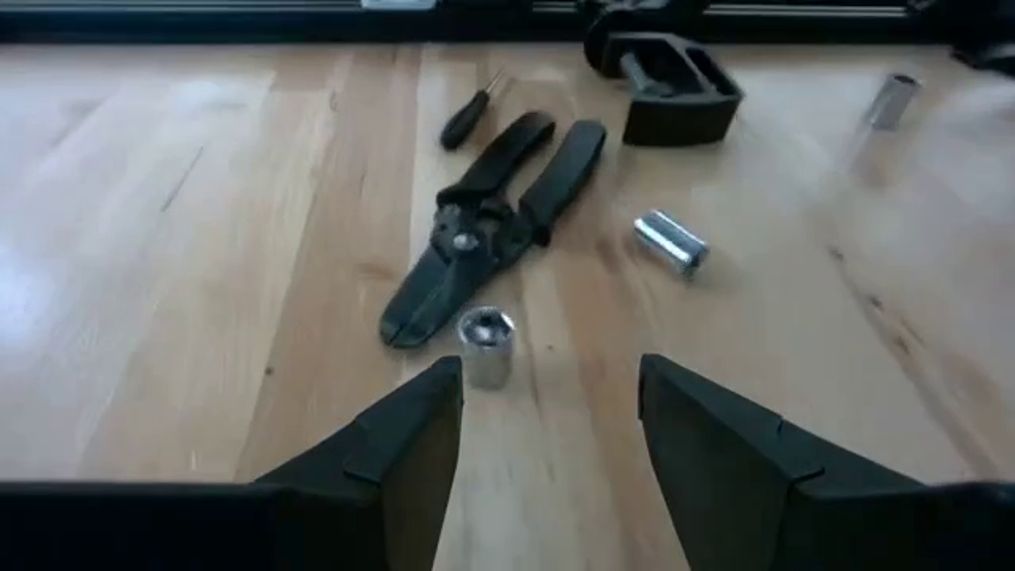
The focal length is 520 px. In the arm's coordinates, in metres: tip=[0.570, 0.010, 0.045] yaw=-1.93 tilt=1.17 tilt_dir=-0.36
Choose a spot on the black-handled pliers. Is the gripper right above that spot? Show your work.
Black-handled pliers: pixel (495, 224)
Where the gripper would land: (547, 483)
Error right in the image ≈ -0.016 m
Error up in the image ≈ 0.102 m
Image right, in the arm's axes = (cos(yaw), sin(yaw)) = (cos(-1.93), sin(-1.93)) = (-0.352, -0.936)
Image up, in the arm's axes = (-sin(yaw), cos(yaw)) = (0.936, -0.352)
Move = error right × image right + error up × image up = -0.016 × (-0.352, -0.936) + 0.102 × (0.936, -0.352) = (0.101, -0.021) m
Goal = tip + move = (0.570, 0.010) + (0.101, -0.021) = (0.671, -0.011) m
Length of the move = √(0.101² + (-0.021)²) = 0.103 m
Lined up (within 0.02 m)? 0.103 ≥ 0.02, so no
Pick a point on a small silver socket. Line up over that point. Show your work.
Small silver socket: pixel (487, 344)
Where the gripper would land: (547, 483)
Error right in the image ≈ -0.016 m
Error up in the image ≈ 0.035 m
Image right, in the arm's axes = (cos(yaw), sin(yaw)) = (cos(-1.93), sin(-1.93)) = (-0.352, -0.936)
Image up, in the arm's axes = (-sin(yaw), cos(yaw)) = (0.936, -0.352)
Move = error right × image right + error up × image up = -0.016 × (-0.352, -0.936) + 0.035 × (0.936, -0.352) = (0.038, 0.003) m
Goal = tip + move = (0.570, 0.010) + (0.038, 0.003) = (0.608, 0.013) m
Length of the move = √(0.038² + 0.003²) = 0.038 m
Lined up to begin with (within 0.02 m)? 0.038 ≥ 0.02, so no
